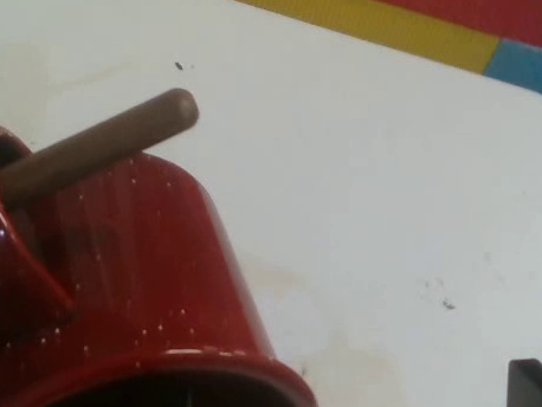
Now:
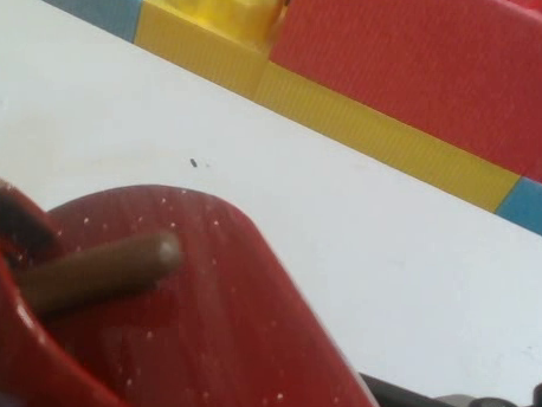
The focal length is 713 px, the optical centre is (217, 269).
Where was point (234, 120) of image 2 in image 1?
[212, 17]
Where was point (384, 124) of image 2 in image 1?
[360, 3]
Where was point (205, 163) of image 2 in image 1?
[190, 65]
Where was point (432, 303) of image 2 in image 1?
[426, 168]
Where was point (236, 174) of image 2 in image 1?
[221, 71]
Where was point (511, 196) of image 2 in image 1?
[495, 58]
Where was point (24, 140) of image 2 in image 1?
[11, 66]
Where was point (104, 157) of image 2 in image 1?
[92, 73]
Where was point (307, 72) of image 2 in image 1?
out of view
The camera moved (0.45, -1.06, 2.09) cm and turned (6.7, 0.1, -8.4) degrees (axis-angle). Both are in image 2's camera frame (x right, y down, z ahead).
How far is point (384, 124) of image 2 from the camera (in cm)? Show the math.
In image 1: (360, 3)
Lens distortion: small
Without the rotation = (360, 3) rotated by (-6.7, -0.1, 8.4) degrees = (384, 117)
Shift in y = 117 − 124 = -7 px, too small to triangulate
Estimated depth ≈ 74.5 cm
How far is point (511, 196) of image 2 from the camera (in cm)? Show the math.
In image 1: (495, 58)
Lens distortion: small
Without the rotation = (495, 58) rotated by (-6.7, -0.1, 8.4) degrees = (508, 187)
Shift in y = 187 − 196 = -9 px, too small to triangulate
Estimated depth ≈ 75.6 cm
